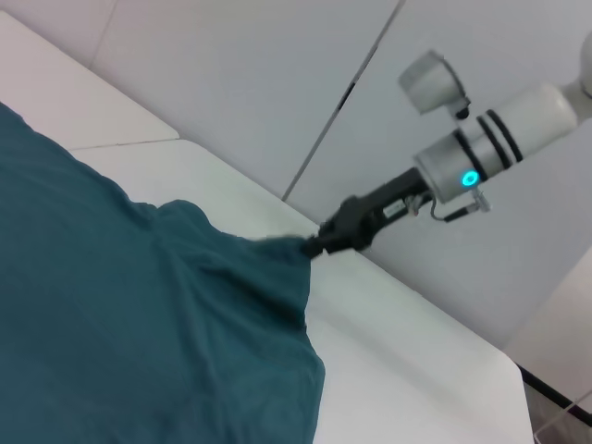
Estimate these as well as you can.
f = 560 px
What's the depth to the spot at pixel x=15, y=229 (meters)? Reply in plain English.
Approximately 0.437 m.

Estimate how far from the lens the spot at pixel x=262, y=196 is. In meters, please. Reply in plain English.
Looks like 0.804 m.

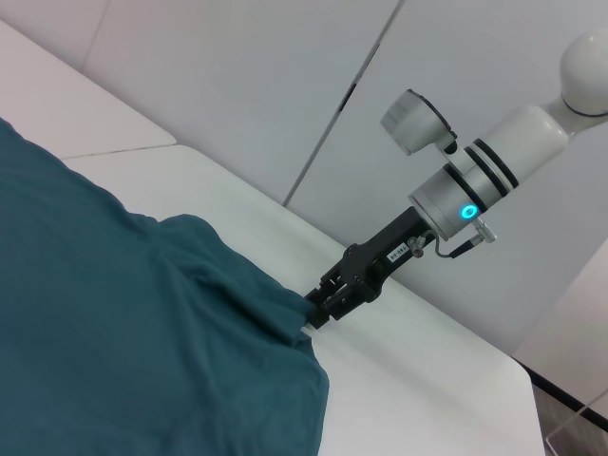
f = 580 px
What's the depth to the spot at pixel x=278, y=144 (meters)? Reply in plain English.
Approximately 0.821 m.

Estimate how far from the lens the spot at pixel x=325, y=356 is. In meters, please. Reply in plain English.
Looks like 0.532 m.

